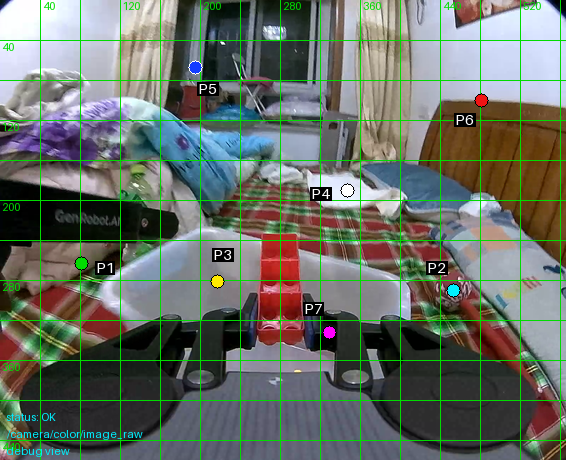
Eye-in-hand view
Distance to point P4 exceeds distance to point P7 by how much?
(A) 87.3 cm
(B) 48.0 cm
A
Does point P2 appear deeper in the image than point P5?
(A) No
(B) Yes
A
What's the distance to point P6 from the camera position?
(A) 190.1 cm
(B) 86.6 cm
B
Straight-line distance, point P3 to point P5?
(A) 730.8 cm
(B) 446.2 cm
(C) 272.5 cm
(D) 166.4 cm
C
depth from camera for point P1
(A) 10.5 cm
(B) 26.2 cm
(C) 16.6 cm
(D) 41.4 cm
D
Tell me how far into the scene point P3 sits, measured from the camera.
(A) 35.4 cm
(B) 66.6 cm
A
